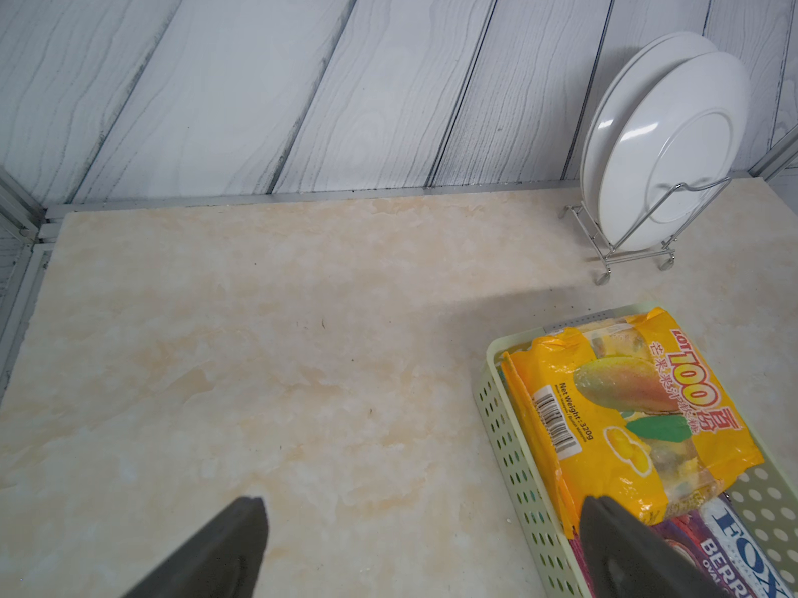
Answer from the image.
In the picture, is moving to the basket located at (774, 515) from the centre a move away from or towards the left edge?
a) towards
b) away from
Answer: b
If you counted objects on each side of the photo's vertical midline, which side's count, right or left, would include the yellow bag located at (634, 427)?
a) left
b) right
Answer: b
